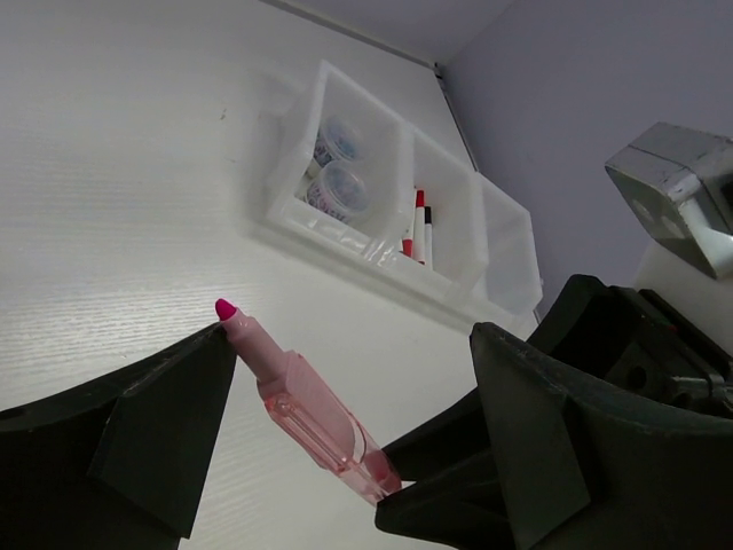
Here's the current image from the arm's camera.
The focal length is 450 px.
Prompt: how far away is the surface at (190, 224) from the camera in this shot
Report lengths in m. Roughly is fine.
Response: 0.37

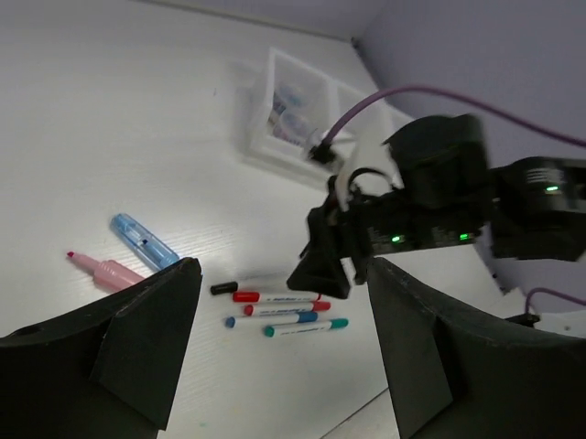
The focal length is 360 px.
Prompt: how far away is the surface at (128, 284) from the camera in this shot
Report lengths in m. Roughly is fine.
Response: 0.36

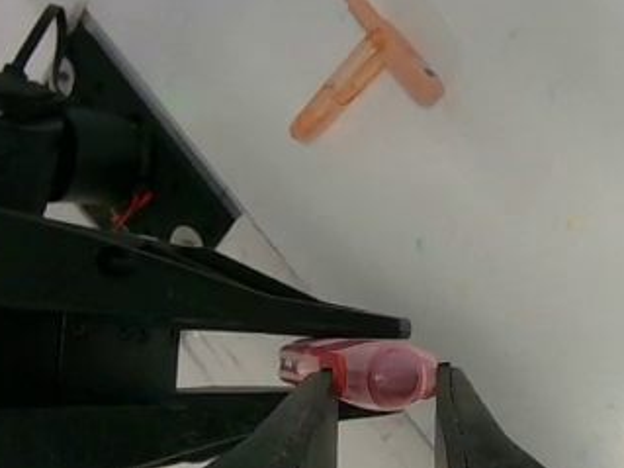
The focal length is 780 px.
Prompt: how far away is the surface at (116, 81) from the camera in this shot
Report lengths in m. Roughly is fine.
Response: 0.55

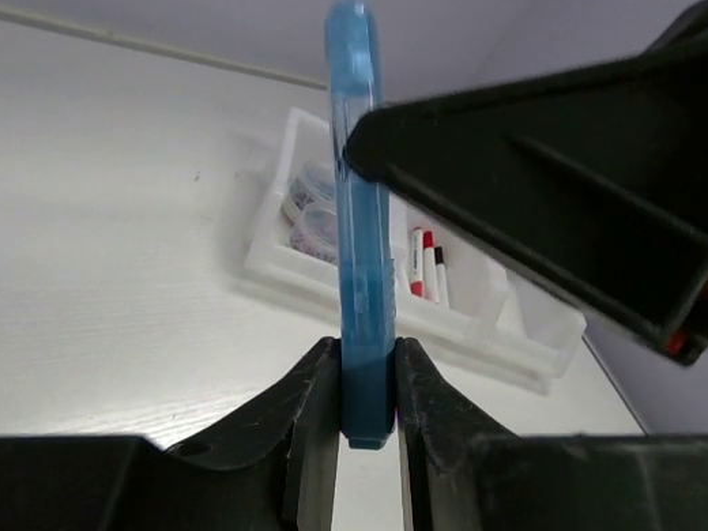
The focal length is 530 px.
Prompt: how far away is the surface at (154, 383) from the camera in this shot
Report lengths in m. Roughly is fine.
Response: 0.37

